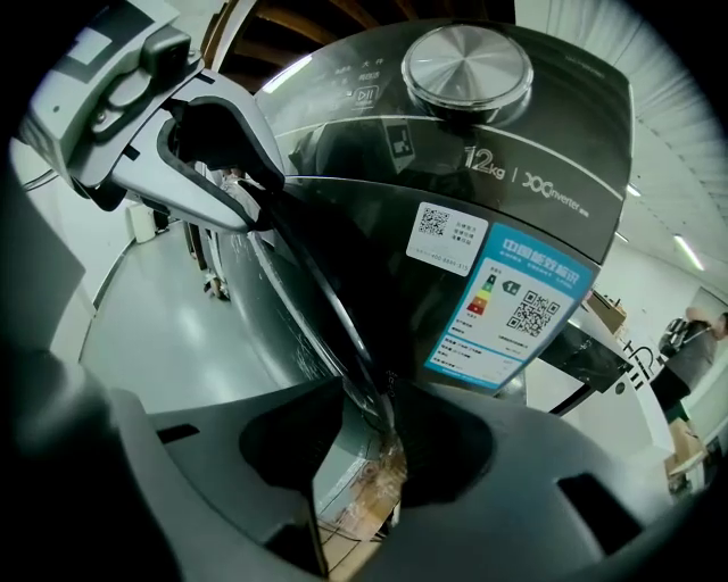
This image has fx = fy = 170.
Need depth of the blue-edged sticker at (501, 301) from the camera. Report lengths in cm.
Roughly 8.7cm
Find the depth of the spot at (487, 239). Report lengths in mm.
Roughly 80mm
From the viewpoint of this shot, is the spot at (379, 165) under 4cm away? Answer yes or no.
No
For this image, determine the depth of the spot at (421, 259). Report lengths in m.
Roughly 0.104m
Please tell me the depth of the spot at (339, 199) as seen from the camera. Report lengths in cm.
Roughly 12.1cm
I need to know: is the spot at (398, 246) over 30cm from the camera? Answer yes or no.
No
